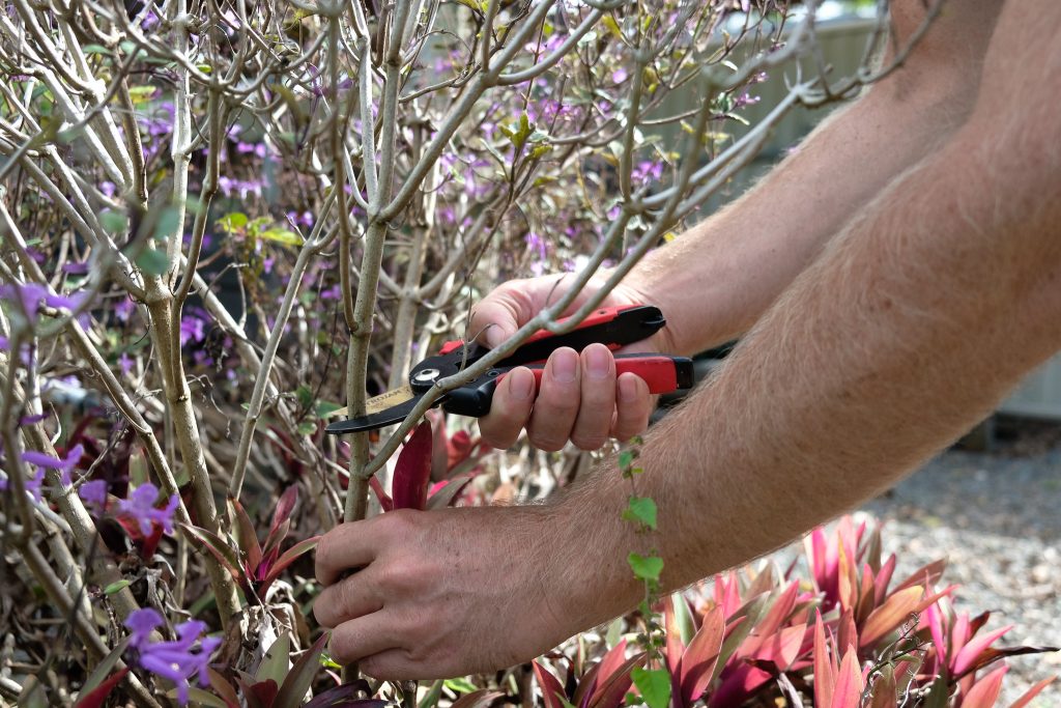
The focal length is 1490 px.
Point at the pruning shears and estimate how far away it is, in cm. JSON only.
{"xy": [525, 356], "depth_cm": 85.7}
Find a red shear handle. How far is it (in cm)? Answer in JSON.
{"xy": [644, 368], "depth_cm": 80.3}
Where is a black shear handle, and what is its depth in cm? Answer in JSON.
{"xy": [591, 333], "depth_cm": 87.5}
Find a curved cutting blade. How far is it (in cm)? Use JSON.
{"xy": [381, 414], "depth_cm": 76.5}
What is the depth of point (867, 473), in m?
0.683
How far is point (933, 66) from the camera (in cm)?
88.9
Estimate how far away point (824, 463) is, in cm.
67.5
